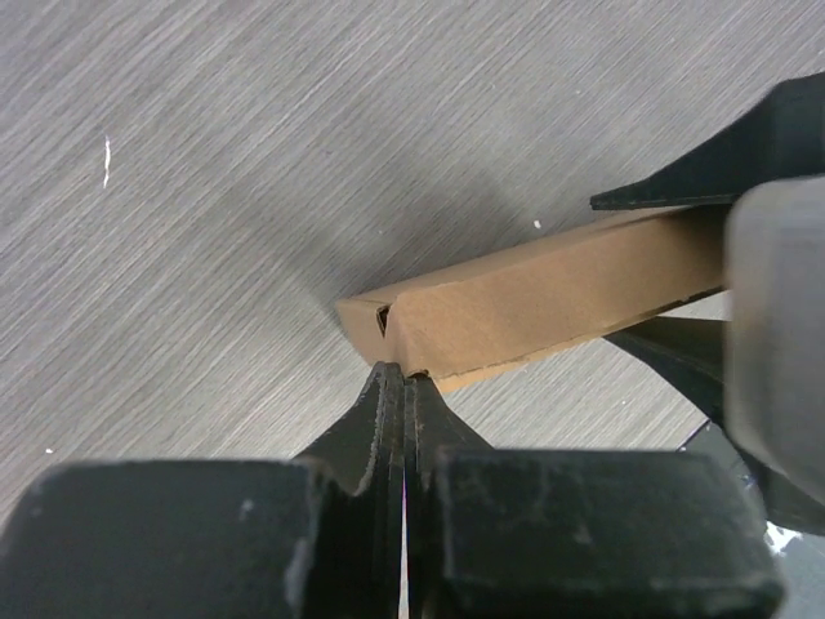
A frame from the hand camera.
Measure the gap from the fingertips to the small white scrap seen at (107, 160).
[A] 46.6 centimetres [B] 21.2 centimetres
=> [B]
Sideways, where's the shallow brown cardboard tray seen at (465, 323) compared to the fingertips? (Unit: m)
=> Right 0.018 metres.
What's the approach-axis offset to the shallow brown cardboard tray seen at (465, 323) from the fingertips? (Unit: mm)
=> 7 millimetres.
